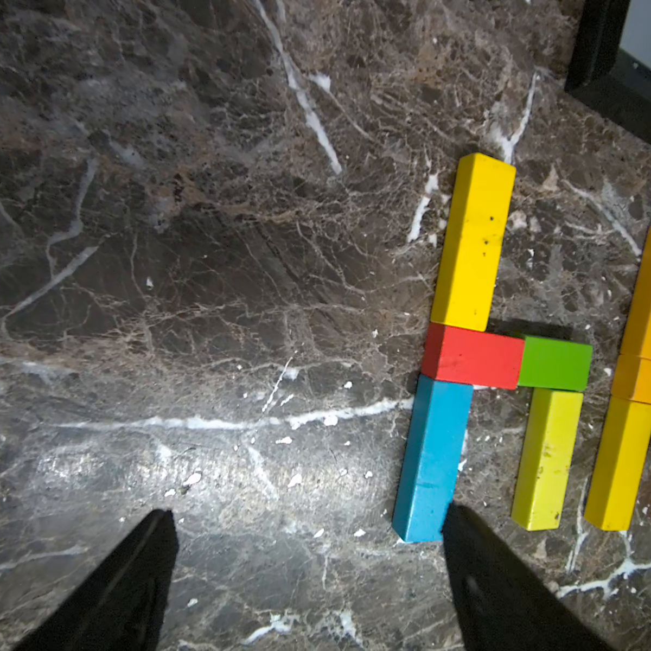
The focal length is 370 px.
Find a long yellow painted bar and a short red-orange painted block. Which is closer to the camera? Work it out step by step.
Long yellow painted bar: at (629, 416), depth ≈ 26.1 cm
Short red-orange painted block: at (466, 356), depth ≈ 20.9 cm
Comparison: 20.9 < 26.1
Closer to the camera: short red-orange painted block
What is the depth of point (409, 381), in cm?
21.7
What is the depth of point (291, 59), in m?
0.18
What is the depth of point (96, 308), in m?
0.16
